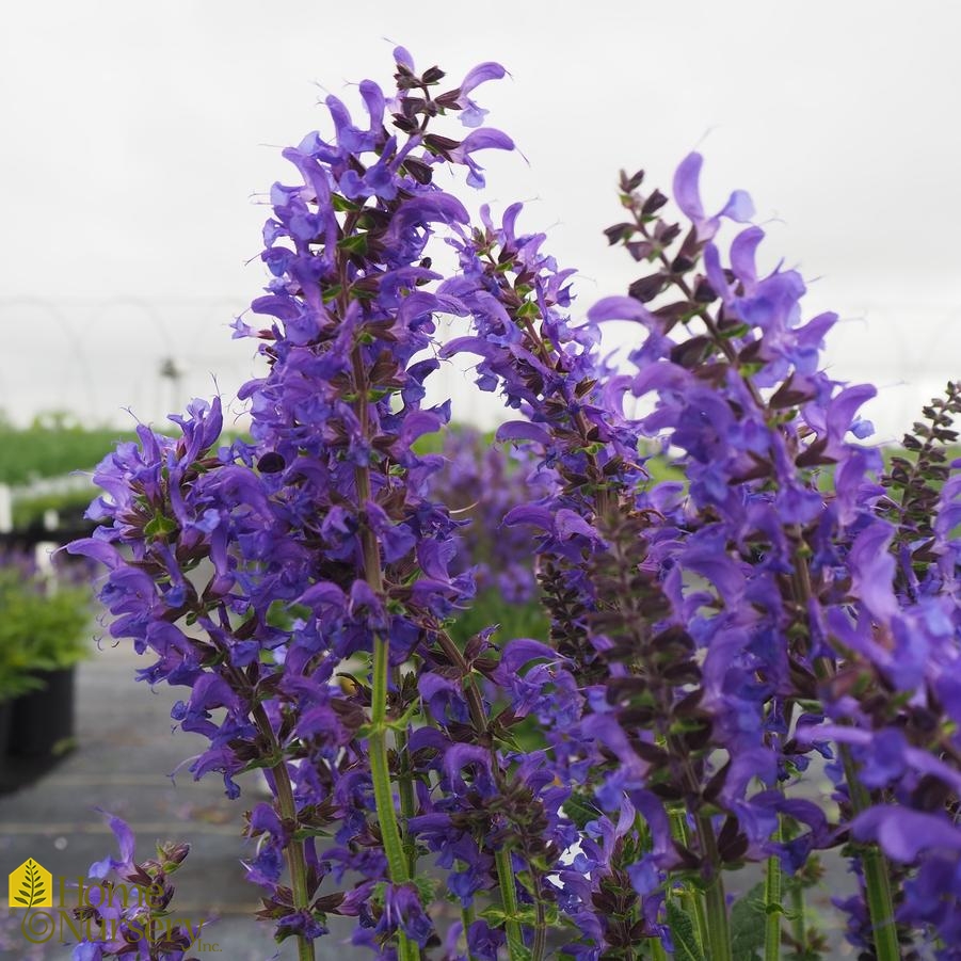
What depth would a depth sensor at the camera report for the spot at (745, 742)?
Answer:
1.12m
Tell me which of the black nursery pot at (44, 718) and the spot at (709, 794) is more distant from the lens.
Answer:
the black nursery pot at (44, 718)
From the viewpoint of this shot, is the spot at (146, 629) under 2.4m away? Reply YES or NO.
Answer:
YES
